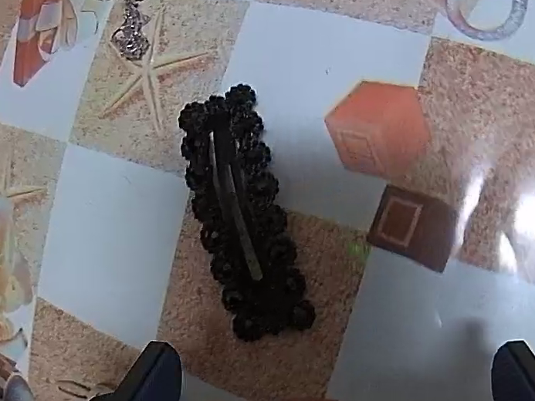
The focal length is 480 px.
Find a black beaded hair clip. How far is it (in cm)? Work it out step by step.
Position in the image: (229, 176)
Endpoints: (209, 98), (273, 333)
Apparent span = sqrt((273 - 209)^2 + (333 - 98)^2) = 244 px
Physical span ≈ 7.9 cm
Depth = focal length * physical span / apparent span = 480 * 7.9 / 244 = 15.5 cm
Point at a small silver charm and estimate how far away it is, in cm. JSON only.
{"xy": [130, 41], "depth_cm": 15.9}
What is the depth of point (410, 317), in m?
0.14
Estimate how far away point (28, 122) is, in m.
0.17
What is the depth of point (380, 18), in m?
0.14
